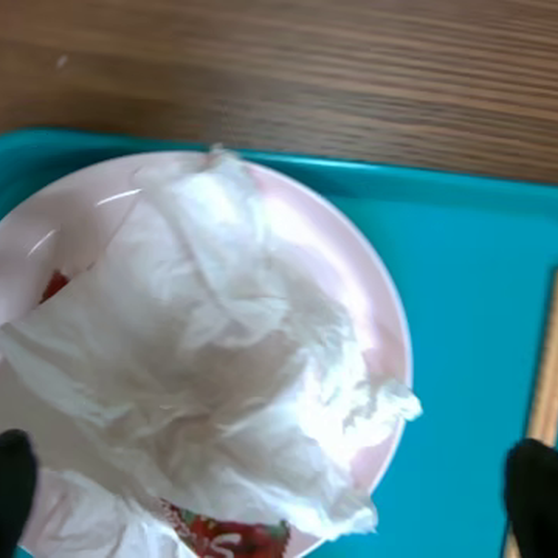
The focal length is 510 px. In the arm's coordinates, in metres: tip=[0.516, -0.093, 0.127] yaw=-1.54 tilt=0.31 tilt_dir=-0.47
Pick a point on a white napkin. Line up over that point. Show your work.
White napkin: at (186, 358)
Where the gripper would land: (233, 323)
Offset right in the image ≈ -0.017 m
Offset up in the image ≈ -0.012 m
Image right, in the arm's axes = (cos(yaw), sin(yaw)) = (cos(-1.54), sin(-1.54)) = (0.031, -1.000)
Image up, in the arm's axes = (-sin(yaw), cos(yaw)) = (1.000, 0.031)
Move = offset right × image right + offset up × image up = -0.017 × (0.031, -1.000) + (-0.012) × (1.000, 0.031) = (-0.013, 0.017) m
Target = tip + move = (0.516, -0.093) + (-0.013, 0.017) = (0.503, -0.076) m
Length of the move = √((-0.013)² + 0.017²) = 0.021 m
Already lined up (within 0.02 m)? 0.021 ≥ 0.02, so no
